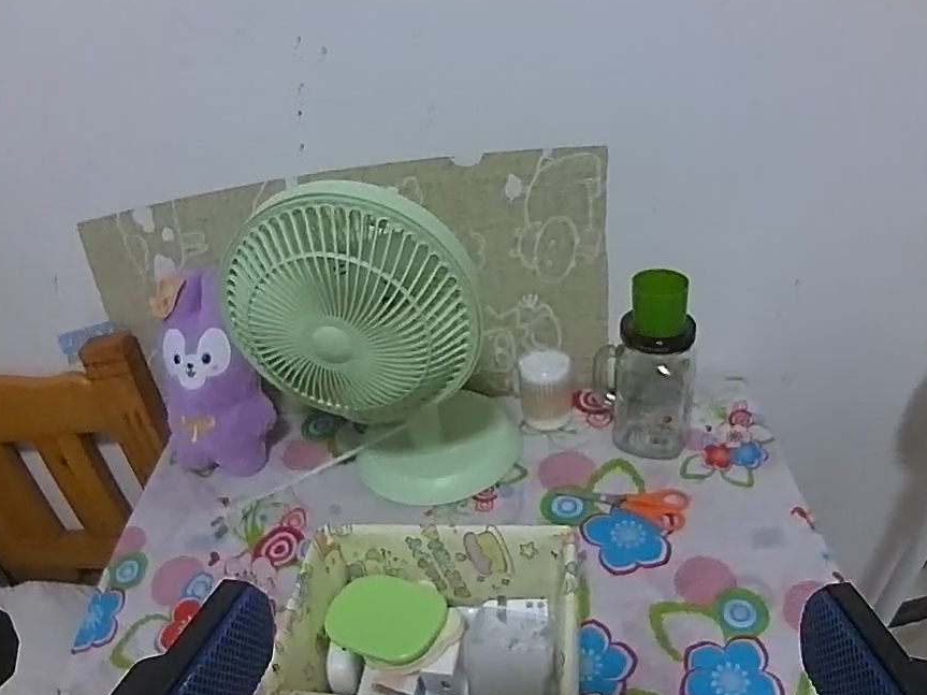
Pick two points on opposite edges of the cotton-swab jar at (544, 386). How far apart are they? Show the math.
Real size ≈ 8.7 cm
Edges: (543, 349), (547, 429)
Size in pixels = √((547 - 543)² + (429 - 349)²) = 80 px
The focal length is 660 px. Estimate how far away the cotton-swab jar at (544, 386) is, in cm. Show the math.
Depth = focal length · real size / size in pixels = 660 · 8.7 / 80 = 71.8 cm
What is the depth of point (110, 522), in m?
0.83
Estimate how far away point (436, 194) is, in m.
0.65
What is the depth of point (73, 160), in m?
0.56
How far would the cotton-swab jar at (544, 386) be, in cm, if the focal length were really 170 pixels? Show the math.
Depth = focal length · real size / size in pixels = 170 · 8.7 / 80 = 18.5 cm
